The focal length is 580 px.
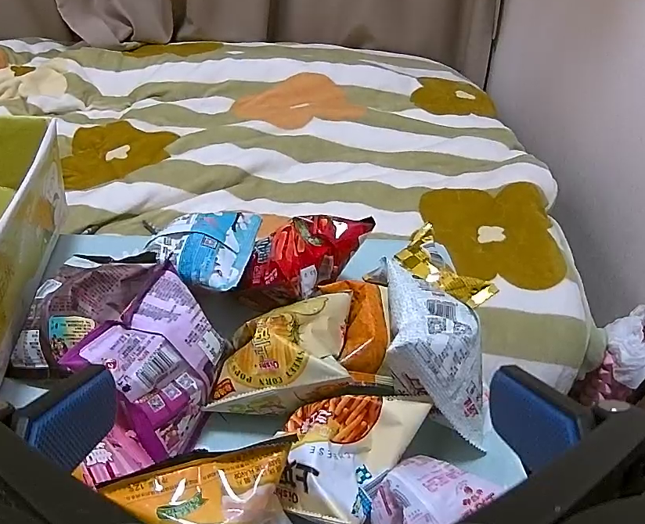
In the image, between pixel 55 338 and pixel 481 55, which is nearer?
pixel 55 338

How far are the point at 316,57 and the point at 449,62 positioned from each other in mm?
464

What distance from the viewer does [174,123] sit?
1106 mm

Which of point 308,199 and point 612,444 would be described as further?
point 308,199

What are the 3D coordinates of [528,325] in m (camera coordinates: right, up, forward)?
(0.298, -0.093, 0.803)

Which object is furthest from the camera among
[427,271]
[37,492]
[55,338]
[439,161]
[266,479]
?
[439,161]

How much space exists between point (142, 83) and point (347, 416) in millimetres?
1066

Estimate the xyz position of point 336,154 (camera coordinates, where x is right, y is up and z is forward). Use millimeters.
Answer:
(28, 201, 1080)

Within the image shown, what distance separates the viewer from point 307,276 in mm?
494

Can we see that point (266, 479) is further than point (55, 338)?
No

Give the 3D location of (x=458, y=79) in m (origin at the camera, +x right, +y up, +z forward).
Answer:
(0.357, 0.473, 1.440)

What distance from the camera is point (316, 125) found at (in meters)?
1.137

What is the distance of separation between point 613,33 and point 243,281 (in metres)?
0.943

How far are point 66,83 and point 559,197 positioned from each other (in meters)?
1.145

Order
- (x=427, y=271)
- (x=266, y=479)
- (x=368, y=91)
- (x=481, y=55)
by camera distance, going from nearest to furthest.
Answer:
1. (x=266, y=479)
2. (x=427, y=271)
3. (x=368, y=91)
4. (x=481, y=55)

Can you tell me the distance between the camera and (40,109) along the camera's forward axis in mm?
1110

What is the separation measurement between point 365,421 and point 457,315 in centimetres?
10.5

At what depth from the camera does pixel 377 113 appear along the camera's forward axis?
3.918 feet

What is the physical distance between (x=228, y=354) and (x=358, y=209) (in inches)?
22.37

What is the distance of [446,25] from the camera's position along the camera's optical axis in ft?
5.099

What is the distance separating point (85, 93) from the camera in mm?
1175

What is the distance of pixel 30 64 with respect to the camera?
50.68 inches

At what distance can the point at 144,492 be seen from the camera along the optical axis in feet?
0.982
